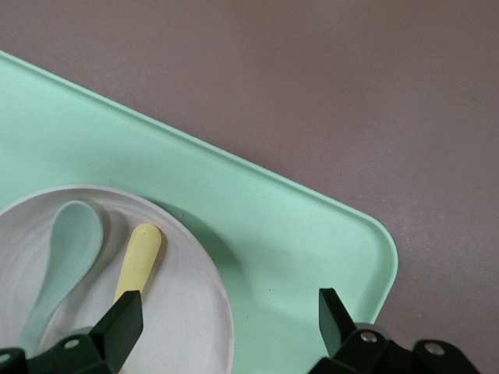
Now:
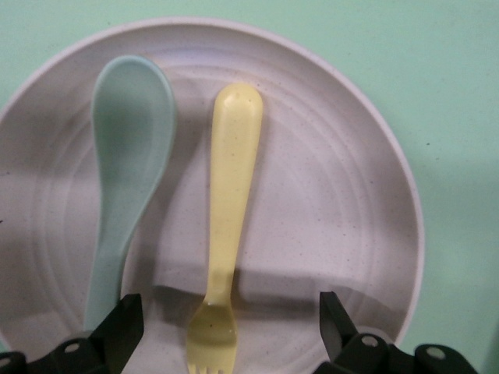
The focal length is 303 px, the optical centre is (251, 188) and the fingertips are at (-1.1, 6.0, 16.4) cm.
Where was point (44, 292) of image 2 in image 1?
out of view
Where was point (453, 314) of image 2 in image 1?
out of view
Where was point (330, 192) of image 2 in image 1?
[196, 304]
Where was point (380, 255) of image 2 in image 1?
[216, 356]
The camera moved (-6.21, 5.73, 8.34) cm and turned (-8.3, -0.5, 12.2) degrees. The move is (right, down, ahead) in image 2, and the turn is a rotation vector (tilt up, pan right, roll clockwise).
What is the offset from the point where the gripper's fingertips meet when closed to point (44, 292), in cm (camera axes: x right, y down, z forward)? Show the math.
In image 1: out of view, so can't triangulate
Depth ~ 15.5 cm
Right of the camera = (x - centre x) * depth / focal length = (44 - 251) * 15.5 / 303 = -10.6 cm
Down from the camera = (y - centre y) * depth / focal length = (292 - 188) * 15.5 / 303 = 5.3 cm
From the fingertips = (right, down, depth) - fingertips = (-10.6, 5.3, 15.5) - (-1.1, 6.0, 16.4) = (-9.5, -0.7, -0.9) cm
If I closed now, would that point be between the fingertips? no
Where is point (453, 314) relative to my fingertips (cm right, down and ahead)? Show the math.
In image 1: out of view, so can't triangulate
Depth ~ 15.5 cm
Right of the camera ~ 10.5 cm
Down from the camera ~ 6.6 cm
From the fingertips = (right, down, depth) - fingertips = (10.5, 6.6, 15.5) - (-1.1, 6.0, 16.4) = (11.6, 0.6, -0.9) cm
If I closed now, would that point be between the fingertips? no
